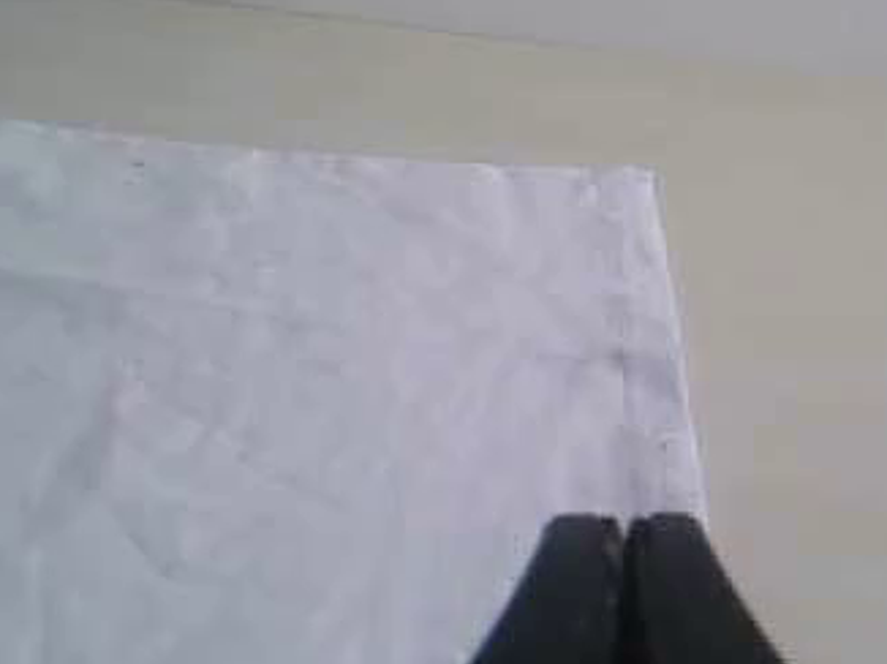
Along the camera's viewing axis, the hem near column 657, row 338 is 460 millimeters out.
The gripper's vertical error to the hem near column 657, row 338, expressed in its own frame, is 119 millimeters down.
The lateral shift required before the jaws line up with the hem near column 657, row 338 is 17 millimeters to the right.
